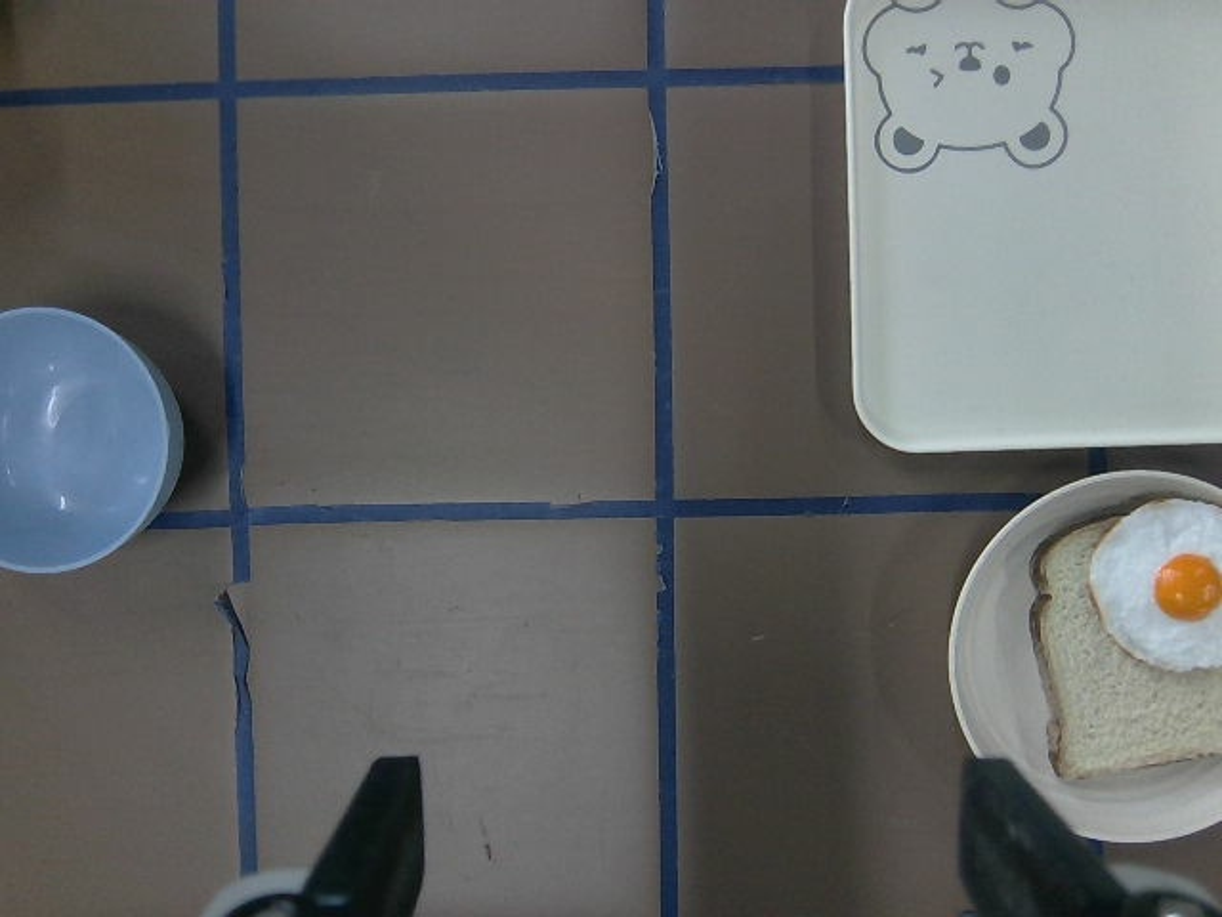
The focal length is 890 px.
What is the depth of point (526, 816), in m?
0.509
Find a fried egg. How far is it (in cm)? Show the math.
Pixel: (1156, 568)
Endpoints: (1155, 501), (1155, 663)
Apparent size = 663 − 501 = 162 px
Physical size ≈ 8.1 cm
Distance = focal length × physical size / apparent size = 890 × 8.1 / 162 = 44.5 cm
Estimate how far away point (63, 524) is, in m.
0.489
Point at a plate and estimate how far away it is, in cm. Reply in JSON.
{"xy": [1152, 803], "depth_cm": 47.2}
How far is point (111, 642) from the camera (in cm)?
50.6
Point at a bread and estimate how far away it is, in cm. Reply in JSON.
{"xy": [1127, 715], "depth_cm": 46.0}
